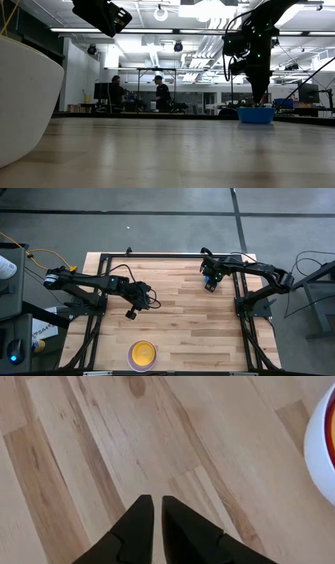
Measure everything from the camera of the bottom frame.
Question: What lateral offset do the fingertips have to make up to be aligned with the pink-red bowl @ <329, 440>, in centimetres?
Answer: 15.0 centimetres to the right.

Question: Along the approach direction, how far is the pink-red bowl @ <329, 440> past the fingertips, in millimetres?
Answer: 127 millimetres.

